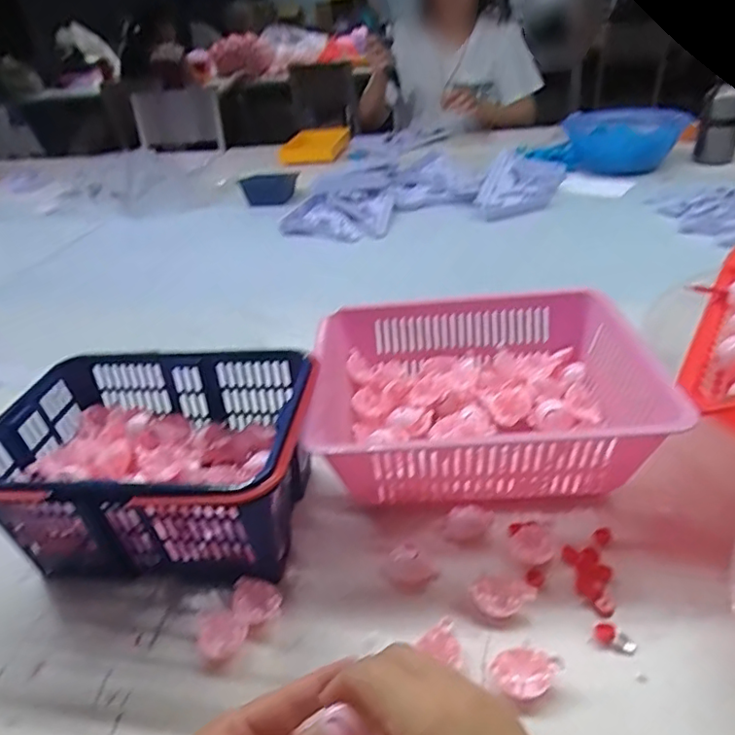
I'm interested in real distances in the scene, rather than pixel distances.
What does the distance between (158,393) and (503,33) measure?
1.552 m

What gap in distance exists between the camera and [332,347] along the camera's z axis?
543 millimetres

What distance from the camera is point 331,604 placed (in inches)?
15.50

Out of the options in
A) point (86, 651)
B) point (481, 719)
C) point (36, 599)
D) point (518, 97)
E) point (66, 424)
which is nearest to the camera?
point (481, 719)

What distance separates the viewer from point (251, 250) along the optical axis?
4.917 feet

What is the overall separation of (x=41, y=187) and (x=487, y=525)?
1599mm

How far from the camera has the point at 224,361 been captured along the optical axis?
47.9cm

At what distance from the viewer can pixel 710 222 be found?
88.5cm

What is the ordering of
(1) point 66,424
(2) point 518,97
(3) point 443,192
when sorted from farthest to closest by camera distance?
(2) point 518,97
(3) point 443,192
(1) point 66,424

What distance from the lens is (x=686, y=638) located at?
0.350 metres

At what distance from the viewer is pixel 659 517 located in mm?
432

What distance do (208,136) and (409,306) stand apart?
203.7 cm

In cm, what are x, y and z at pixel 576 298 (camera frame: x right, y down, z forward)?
(19.7, -6.5, 54.0)

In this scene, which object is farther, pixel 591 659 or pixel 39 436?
pixel 39 436

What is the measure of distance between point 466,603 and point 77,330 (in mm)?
1144

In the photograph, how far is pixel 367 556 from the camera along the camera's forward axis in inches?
16.87

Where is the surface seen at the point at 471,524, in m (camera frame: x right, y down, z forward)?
(0.079, 0.119, 0.433)

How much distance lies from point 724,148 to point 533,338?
89.3 centimetres

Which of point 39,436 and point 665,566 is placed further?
point 39,436

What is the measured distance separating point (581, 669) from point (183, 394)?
35.9cm

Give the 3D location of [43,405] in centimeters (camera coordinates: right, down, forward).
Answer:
(-27.0, 3.2, 47.6)

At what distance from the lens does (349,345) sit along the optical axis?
22.02 inches
